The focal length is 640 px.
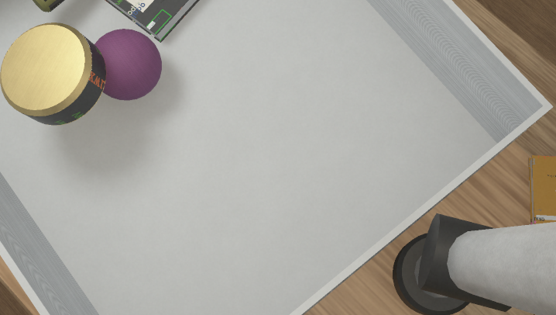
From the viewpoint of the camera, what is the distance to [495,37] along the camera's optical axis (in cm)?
63.7

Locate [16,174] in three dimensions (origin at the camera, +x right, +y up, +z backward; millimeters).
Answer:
(-250, -17, -619)

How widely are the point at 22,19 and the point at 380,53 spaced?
0.37m

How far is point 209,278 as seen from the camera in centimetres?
58.6

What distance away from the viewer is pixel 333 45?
638mm

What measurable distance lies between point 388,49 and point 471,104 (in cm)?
9.9

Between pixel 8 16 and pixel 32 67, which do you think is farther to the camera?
pixel 8 16

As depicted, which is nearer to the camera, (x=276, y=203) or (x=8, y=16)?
(x=276, y=203)

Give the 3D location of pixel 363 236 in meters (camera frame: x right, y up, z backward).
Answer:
(0.079, -0.073, -0.590)

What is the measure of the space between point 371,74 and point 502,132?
137 millimetres

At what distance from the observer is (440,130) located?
0.61 m

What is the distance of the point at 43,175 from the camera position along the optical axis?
2.026ft

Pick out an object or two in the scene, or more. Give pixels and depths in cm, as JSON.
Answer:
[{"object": "can", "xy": [53, 74], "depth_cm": 54.2}, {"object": "ball", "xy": [129, 64], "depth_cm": 57.5}]

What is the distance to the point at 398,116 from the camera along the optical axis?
24.28 inches

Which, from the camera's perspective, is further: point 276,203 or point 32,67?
point 276,203

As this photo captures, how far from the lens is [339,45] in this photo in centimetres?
63.8

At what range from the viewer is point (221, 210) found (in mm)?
602

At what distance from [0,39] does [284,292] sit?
0.38 meters
